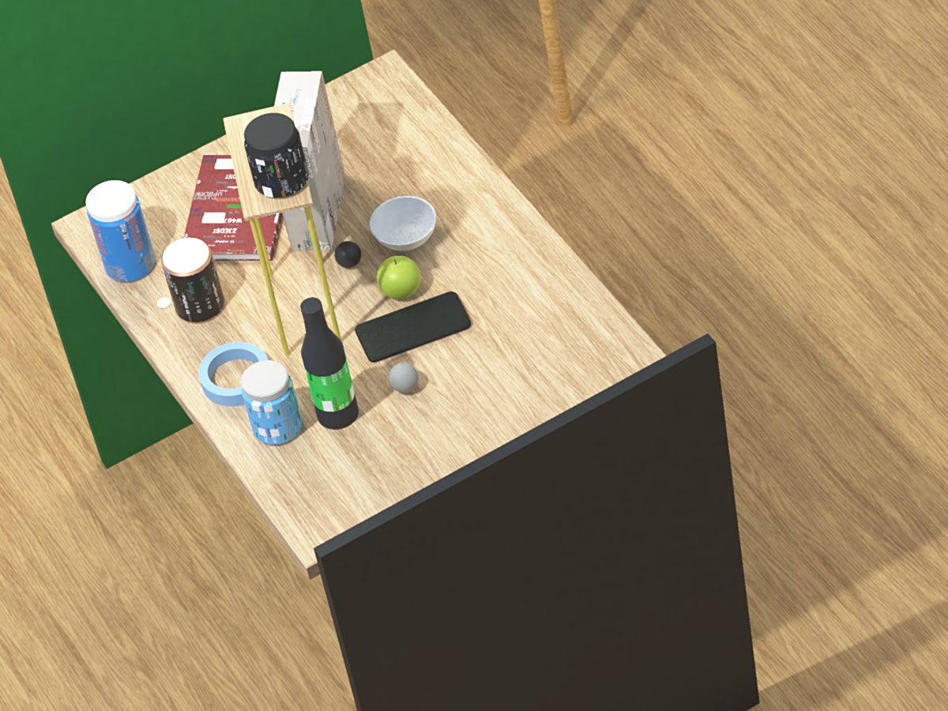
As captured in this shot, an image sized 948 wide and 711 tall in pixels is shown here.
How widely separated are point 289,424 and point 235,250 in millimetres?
377

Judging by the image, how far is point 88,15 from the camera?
5291 mm

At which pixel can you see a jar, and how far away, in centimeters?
[120, 231], 515.3 centimeters

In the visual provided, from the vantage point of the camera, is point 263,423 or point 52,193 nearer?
point 263,423

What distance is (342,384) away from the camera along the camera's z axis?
4938 millimetres

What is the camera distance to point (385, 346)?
5.079 meters

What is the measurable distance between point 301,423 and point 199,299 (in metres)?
0.266

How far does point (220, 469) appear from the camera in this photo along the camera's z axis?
591.1 cm

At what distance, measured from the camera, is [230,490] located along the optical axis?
5.878 m

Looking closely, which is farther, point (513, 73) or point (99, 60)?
point (513, 73)

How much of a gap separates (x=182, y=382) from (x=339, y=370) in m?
0.293

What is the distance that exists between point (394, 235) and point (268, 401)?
42.0 cm

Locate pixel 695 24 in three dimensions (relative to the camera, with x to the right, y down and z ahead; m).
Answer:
(0.404, -0.602, 6.457)

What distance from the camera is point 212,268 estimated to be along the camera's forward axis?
5.113 meters

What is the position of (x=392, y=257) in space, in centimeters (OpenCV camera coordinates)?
(-11.8, -14.1, 512.7)

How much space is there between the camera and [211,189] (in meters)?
5.322

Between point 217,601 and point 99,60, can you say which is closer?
point 99,60

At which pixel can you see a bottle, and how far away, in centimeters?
(327, 370), 490.4 centimeters

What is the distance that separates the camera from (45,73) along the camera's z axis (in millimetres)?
5318
